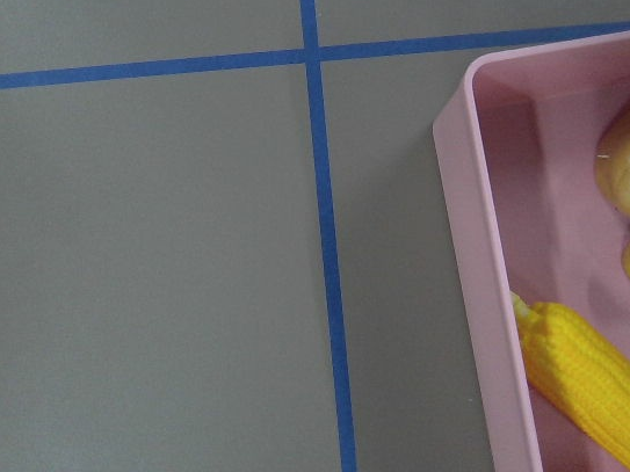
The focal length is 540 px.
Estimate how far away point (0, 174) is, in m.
0.362
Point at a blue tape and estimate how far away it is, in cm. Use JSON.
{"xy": [320, 146], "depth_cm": 36.3}
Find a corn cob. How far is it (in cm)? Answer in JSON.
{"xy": [576, 368], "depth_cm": 31.6}
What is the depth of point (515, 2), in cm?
36.9
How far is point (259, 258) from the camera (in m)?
0.360
